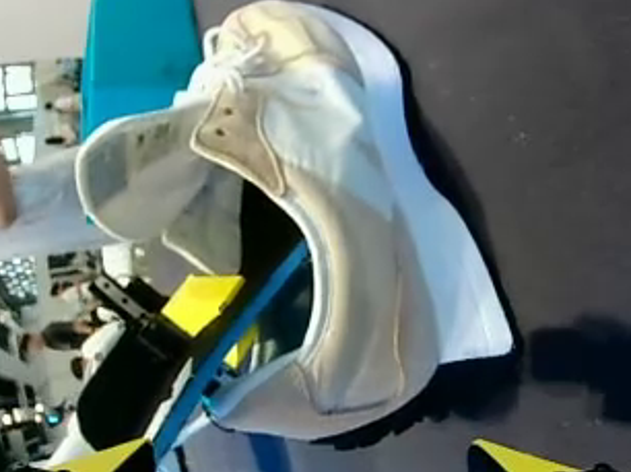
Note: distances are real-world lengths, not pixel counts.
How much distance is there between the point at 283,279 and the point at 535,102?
134mm

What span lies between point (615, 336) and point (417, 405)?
12.4 centimetres

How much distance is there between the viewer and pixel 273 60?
21.0 centimetres

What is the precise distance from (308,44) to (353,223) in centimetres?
10.7

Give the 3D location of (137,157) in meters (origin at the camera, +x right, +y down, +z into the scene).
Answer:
(-0.079, -0.037, 0.182)

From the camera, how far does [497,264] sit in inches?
7.07

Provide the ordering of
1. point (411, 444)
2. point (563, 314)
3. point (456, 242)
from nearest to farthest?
point (563, 314) → point (456, 242) → point (411, 444)

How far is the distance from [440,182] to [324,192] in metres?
0.072

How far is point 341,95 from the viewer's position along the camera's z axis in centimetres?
19.3

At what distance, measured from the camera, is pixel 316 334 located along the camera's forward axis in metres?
0.146

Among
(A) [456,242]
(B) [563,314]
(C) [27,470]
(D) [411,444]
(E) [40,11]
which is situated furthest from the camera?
(E) [40,11]

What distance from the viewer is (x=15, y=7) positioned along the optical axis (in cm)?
410.6

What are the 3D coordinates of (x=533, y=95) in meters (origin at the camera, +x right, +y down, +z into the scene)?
(0.089, -0.060, 0.157)

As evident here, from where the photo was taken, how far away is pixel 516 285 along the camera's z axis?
17.2 cm

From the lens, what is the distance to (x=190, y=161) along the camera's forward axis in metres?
0.200

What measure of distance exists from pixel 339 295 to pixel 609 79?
13.1 cm

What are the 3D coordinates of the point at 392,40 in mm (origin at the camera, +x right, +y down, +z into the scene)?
(43, -111, 223)

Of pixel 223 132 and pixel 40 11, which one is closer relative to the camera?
pixel 223 132

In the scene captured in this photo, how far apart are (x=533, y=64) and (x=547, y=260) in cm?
8.2

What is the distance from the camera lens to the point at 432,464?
217 millimetres

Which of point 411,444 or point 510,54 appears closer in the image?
point 510,54

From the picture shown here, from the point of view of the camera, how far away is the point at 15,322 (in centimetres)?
627.1

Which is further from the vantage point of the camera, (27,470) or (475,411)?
(475,411)
